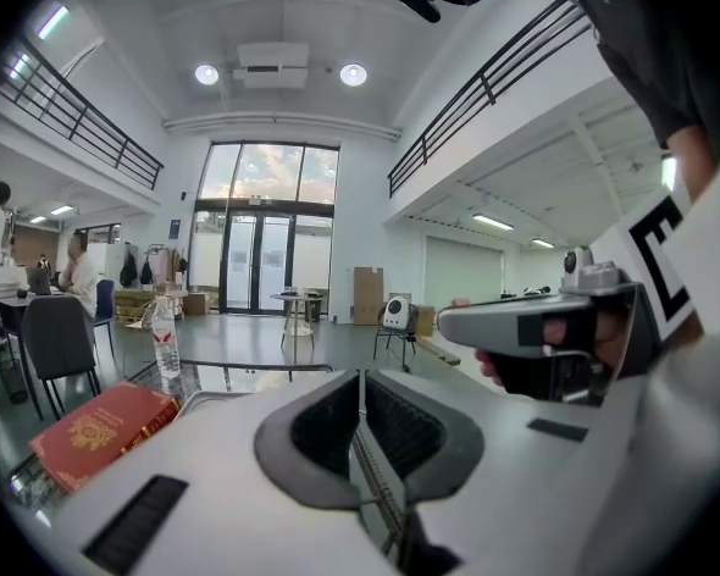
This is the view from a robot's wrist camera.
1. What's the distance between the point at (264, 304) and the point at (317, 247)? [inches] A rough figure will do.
69 in.
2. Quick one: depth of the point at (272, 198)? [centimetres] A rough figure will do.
367 cm.
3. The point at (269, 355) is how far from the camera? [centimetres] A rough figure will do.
199 cm.
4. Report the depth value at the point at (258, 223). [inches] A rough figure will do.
143 in.
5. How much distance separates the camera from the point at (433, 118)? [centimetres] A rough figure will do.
241 cm.
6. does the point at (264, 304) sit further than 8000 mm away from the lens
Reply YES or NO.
NO.
